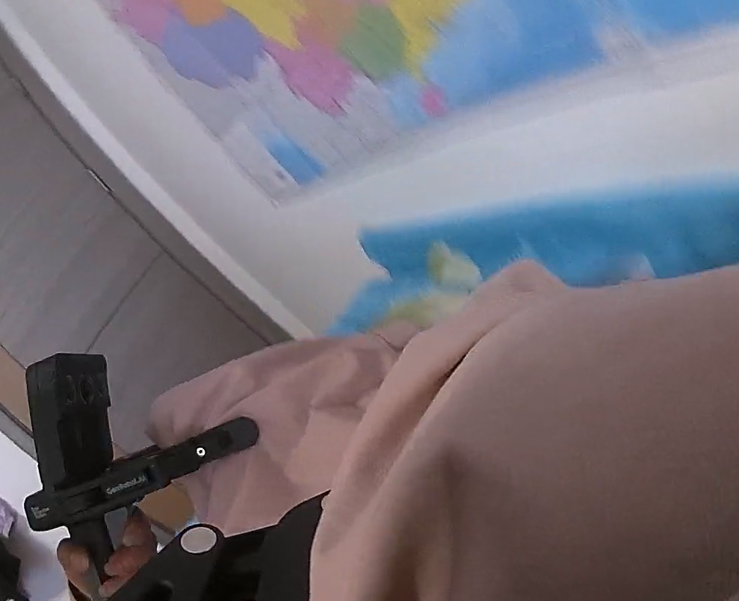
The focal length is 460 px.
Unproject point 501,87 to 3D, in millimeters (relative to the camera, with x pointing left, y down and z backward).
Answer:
(-93, -159, -303)

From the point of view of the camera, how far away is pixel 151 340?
128.4 cm

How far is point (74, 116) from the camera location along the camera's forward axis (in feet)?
3.548

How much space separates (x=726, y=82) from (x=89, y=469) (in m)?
0.441

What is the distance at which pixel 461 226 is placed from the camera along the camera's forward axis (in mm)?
483

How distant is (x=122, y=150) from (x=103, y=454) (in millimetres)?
1183

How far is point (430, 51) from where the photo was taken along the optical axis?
0.321m

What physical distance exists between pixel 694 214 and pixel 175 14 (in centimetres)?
64.2

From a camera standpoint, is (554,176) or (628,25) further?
(554,176)

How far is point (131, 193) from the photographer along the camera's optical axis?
1.206m

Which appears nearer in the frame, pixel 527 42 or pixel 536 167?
pixel 527 42

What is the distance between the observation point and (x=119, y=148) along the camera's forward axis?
1.160m

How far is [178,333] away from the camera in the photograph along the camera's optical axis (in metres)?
1.325

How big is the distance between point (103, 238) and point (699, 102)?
139.8cm

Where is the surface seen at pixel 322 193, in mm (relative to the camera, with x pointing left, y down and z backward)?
(70, -152, -646)

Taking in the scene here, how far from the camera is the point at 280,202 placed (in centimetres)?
75.8

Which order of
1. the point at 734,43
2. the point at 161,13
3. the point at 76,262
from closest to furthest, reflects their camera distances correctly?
1. the point at 734,43
2. the point at 161,13
3. the point at 76,262

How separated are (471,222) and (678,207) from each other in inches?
9.15

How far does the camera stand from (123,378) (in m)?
1.254

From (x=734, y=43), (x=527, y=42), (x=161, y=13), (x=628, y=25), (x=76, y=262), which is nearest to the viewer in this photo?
(x=734, y=43)

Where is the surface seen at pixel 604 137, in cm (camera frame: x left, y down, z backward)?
(-15.9, -11.5, -27.2)

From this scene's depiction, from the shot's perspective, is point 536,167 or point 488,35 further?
point 536,167

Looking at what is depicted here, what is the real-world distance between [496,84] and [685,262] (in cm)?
19.2
